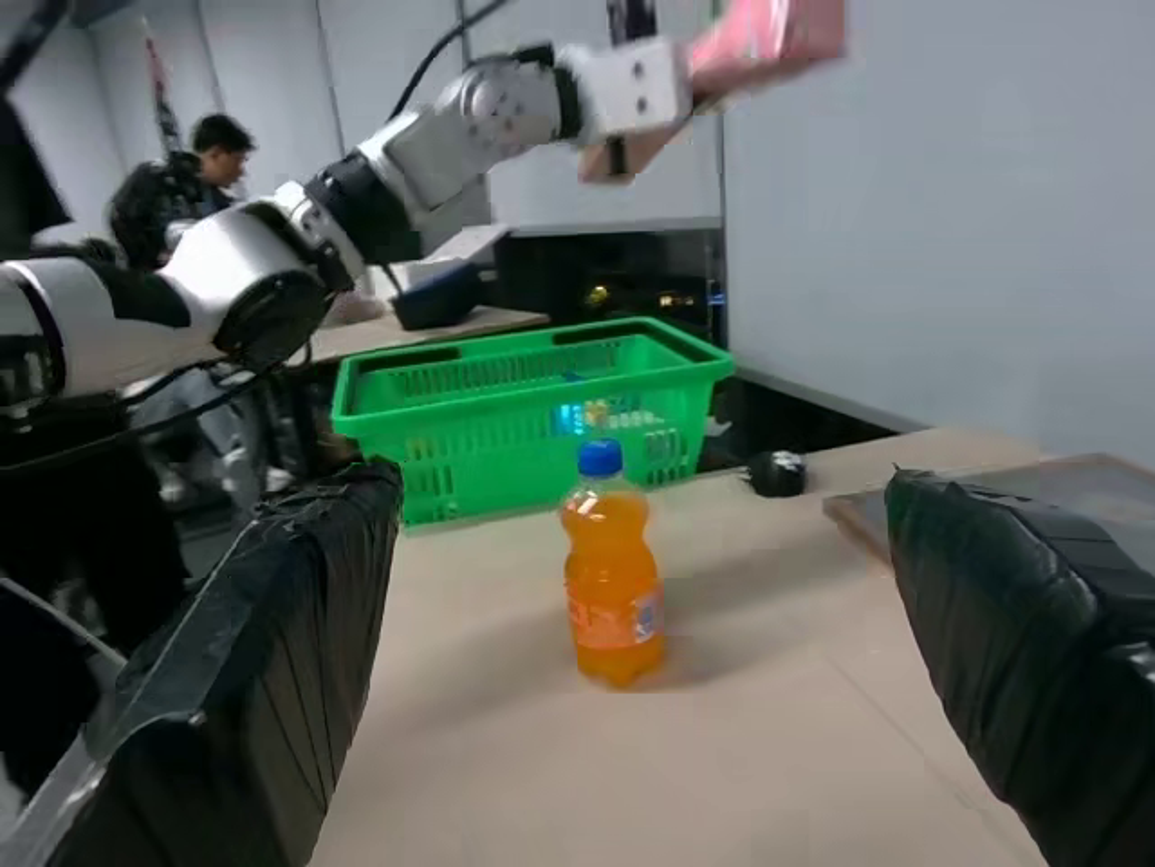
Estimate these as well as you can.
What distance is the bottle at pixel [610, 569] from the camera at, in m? 0.415 metres.
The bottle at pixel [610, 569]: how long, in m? 0.149 metres.
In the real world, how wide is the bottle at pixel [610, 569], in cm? 5.5 centimetres.
